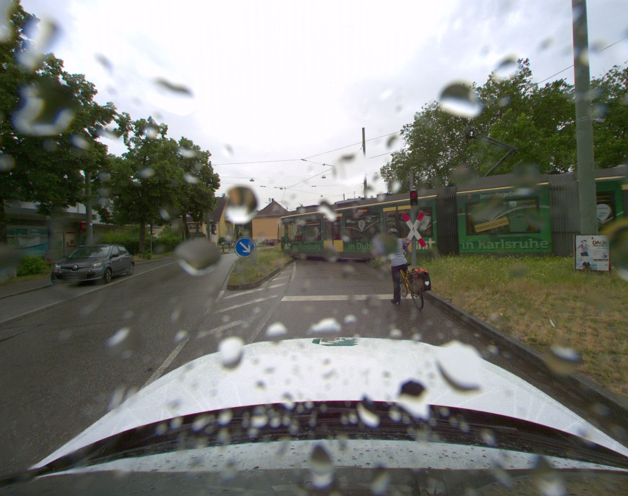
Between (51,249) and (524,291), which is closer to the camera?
(524,291)

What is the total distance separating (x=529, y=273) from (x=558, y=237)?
392 cm

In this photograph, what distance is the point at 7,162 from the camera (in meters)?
13.0

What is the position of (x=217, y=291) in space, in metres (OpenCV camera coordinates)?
(-2.89, 1.28, 8.69)

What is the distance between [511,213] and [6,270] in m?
21.5

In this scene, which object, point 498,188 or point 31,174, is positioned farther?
point 31,174

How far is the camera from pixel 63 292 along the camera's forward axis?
9838 mm

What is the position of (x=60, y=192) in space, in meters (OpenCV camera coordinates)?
(-14.77, -3.25, 16.97)

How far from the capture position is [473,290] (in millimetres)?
6192

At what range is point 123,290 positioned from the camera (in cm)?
1003

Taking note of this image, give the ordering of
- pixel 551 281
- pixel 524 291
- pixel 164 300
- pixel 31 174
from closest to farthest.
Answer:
pixel 524 291
pixel 551 281
pixel 164 300
pixel 31 174

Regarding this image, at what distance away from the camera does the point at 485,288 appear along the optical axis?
235 inches

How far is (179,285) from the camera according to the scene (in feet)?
32.6

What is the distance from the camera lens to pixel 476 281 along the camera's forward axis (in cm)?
642

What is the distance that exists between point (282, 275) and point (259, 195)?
3.36 metres

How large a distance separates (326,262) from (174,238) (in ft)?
95.3

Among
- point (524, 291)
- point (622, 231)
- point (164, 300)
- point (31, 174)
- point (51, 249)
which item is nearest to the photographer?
point (524, 291)

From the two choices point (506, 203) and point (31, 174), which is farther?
point (31, 174)

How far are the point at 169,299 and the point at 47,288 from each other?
6686 millimetres

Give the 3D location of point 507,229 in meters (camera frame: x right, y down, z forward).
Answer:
(7.10, -0.66, 9.62)

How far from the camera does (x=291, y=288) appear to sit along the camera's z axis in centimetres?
801

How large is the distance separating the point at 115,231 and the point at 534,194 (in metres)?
39.1

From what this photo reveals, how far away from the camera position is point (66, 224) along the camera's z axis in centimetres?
2323
